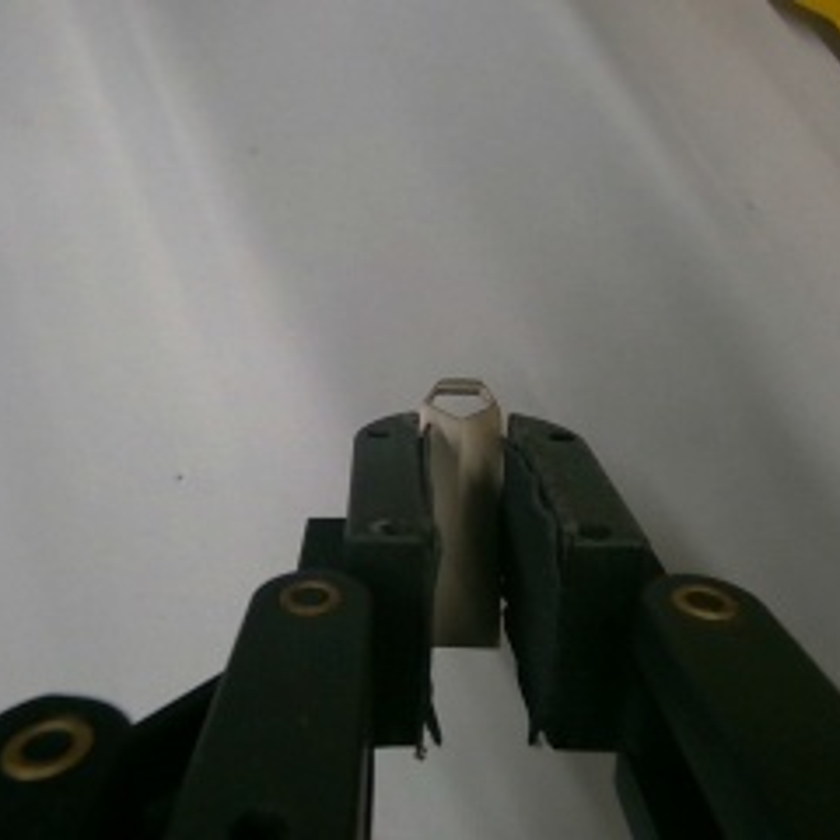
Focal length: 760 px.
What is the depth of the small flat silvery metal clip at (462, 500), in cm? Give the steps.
True size: about 3.2 cm
Opposite edges: (462, 379), (462, 645)
Size in the image = 645 - 379 = 266 px
Depth = focal length * true size / size in the image = 760 * 3.2 / 266 = 9.1 cm
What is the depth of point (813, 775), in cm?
4.9
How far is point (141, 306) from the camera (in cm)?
16.1
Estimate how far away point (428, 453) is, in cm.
9.3
